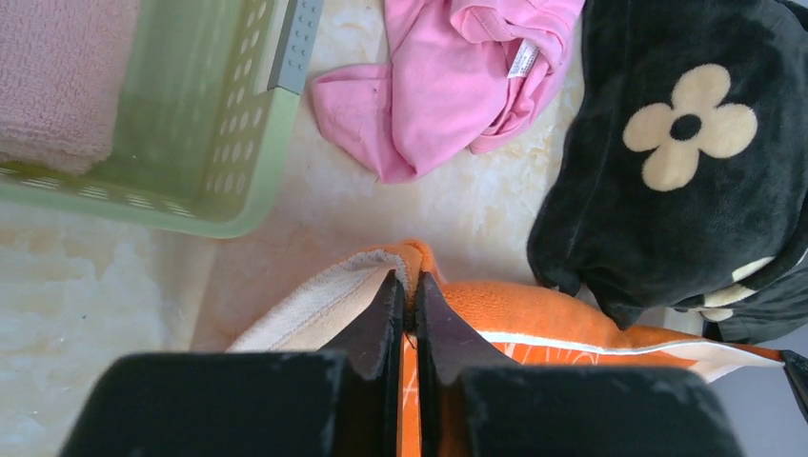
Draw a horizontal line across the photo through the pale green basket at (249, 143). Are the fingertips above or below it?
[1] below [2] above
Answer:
1
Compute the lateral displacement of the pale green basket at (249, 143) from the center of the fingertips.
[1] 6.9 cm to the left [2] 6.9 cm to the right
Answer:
1
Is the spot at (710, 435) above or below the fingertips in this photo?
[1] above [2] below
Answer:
2
